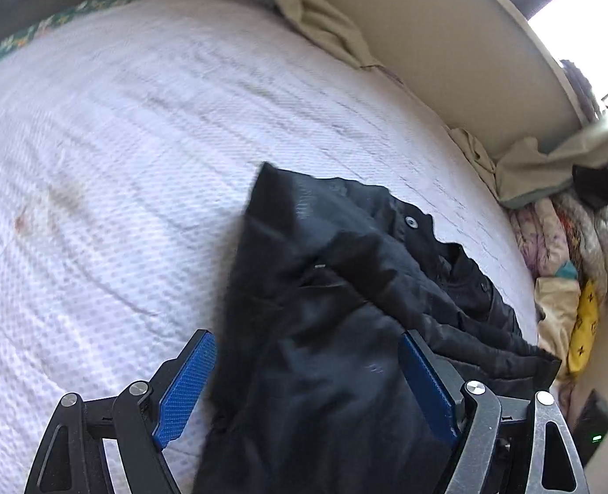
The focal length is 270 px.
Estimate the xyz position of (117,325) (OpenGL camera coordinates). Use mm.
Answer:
(-125, -50, -145)

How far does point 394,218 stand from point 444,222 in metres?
0.20

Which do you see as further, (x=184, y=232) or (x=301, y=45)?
(x=301, y=45)

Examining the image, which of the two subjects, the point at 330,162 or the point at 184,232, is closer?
the point at 184,232

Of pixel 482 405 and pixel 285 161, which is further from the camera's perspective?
pixel 285 161

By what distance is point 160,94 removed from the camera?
25.7cm

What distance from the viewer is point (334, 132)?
385 millimetres

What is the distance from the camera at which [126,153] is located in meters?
0.21

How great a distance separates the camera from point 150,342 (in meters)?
0.15

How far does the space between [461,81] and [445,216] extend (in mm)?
600

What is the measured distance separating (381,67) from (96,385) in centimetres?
96.2

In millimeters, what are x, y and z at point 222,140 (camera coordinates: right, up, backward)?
(-89, 118, -274)

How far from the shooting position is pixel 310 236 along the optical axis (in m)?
0.19

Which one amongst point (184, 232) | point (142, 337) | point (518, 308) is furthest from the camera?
point (518, 308)

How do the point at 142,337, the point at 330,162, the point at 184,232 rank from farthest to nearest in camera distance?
the point at 330,162 > the point at 184,232 > the point at 142,337

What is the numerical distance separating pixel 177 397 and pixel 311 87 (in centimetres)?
49.1

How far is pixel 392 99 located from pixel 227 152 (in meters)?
0.54

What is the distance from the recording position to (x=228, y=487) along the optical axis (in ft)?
0.36

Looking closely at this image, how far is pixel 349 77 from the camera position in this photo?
0.54 m

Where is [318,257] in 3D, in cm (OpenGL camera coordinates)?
(1.0, -0.7, -18.8)

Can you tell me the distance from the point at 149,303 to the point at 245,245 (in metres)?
0.08

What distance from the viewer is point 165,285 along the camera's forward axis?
7.14 inches

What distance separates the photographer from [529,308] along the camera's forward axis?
54.2 cm
